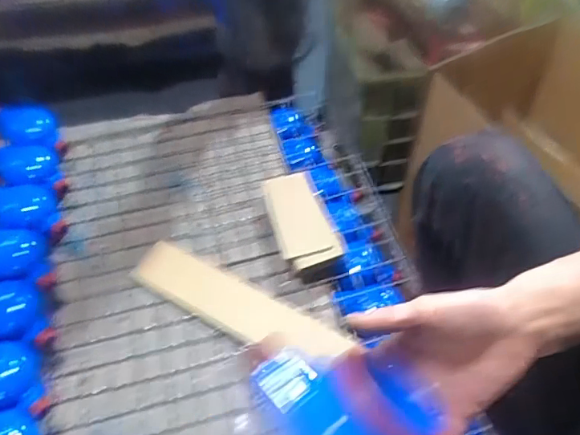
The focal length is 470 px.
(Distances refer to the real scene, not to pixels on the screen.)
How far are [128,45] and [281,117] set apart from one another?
473mm

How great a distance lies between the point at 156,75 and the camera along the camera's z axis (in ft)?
3.948

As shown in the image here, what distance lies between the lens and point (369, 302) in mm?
658

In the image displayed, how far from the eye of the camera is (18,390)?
559mm

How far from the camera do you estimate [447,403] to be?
1.186ft

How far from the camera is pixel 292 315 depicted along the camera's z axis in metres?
0.650

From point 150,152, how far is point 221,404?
0.451m

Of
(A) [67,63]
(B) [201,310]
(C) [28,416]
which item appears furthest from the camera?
(A) [67,63]

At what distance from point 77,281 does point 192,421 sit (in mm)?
272

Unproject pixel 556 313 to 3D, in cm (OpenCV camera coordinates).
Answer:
(19.3, 6.9, 33.5)

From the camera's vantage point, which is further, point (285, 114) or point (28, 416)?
point (285, 114)

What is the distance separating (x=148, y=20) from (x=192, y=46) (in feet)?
0.368

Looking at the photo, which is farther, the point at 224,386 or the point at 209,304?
the point at 209,304

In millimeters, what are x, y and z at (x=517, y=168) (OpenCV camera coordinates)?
(204, -44, 419)

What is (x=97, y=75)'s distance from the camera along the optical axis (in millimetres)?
1188

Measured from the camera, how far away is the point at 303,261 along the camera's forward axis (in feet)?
2.164

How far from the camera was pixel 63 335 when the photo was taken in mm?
647

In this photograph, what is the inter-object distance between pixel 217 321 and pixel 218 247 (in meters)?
0.121

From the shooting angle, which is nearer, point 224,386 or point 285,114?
point 224,386

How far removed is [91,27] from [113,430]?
2.733 feet

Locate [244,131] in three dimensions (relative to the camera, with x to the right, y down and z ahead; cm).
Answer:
(-8.2, -15.6, 85.5)

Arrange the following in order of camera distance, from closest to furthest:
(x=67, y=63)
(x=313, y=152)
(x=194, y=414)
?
1. (x=194, y=414)
2. (x=313, y=152)
3. (x=67, y=63)

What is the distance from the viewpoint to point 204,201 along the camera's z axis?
2.564ft
